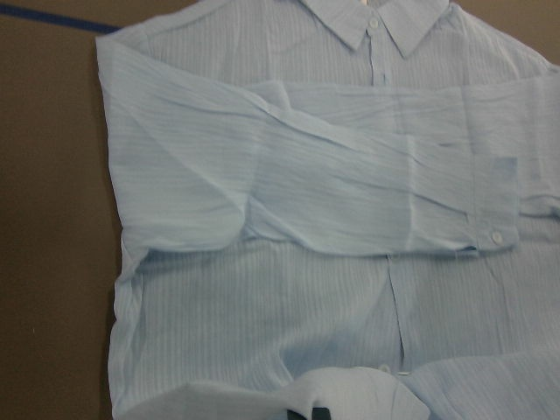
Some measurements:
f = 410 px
300 mm: is point [82, 70] farther than that from the camera? (yes/no) yes
What is the depth value of point [475, 282]? Tell me briefly. The depth of point [475, 282] is 415 mm.
Depth estimate for point [482, 268], please. Tell me briefly. The camera sees point [482, 268] at a depth of 418 mm.
How far away from the viewer does point [87, 193] sit? Tell me briefly. Looking through the camera, point [87, 193] is about 342 mm away.
